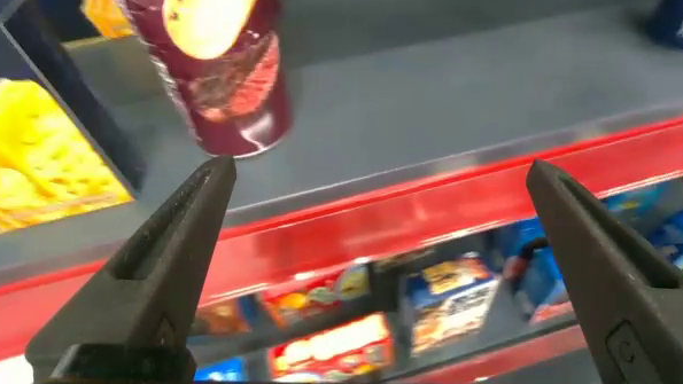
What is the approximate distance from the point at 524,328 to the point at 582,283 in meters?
0.49

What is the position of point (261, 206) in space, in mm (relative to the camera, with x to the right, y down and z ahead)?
(-42, 8, 196)

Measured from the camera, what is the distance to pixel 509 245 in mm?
493

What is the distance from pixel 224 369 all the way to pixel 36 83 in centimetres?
37.5

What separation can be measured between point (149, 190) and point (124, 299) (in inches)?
5.93

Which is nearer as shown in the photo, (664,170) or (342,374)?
(664,170)

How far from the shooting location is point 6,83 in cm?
15.2

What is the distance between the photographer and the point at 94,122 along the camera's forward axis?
18.1cm

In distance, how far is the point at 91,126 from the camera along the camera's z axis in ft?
0.58

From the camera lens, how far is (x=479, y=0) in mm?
338

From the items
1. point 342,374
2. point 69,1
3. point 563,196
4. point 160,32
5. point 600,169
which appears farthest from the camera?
point 342,374

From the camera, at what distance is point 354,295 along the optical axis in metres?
0.54

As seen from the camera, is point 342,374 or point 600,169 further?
point 342,374

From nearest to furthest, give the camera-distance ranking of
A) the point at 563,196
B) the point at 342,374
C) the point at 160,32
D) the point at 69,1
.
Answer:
1. the point at 563,196
2. the point at 160,32
3. the point at 69,1
4. the point at 342,374

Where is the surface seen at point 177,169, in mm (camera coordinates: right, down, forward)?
(-95, -13, 219)

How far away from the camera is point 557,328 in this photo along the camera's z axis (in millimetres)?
522

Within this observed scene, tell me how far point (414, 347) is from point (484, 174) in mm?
336

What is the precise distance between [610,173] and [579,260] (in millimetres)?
173

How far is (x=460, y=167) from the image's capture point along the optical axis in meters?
0.21

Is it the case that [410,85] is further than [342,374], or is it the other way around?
[342,374]

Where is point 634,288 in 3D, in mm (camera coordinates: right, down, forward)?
(60, 20, 75)

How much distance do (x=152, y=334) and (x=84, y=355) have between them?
1.3 cm

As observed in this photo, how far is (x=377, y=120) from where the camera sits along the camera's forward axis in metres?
0.23
